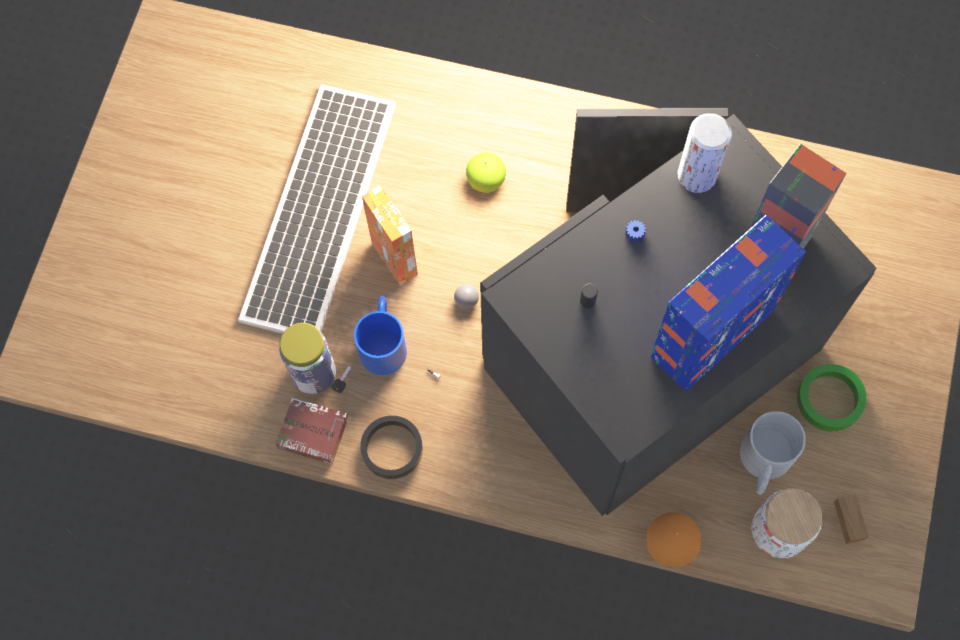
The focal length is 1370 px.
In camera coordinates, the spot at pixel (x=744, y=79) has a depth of 3.17 m.
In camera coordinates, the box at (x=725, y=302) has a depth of 1.60 m.
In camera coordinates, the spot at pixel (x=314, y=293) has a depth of 2.16 m.
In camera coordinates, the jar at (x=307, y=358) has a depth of 1.99 m.
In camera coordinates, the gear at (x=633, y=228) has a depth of 1.84 m.
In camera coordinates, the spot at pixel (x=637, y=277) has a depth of 1.83 m.
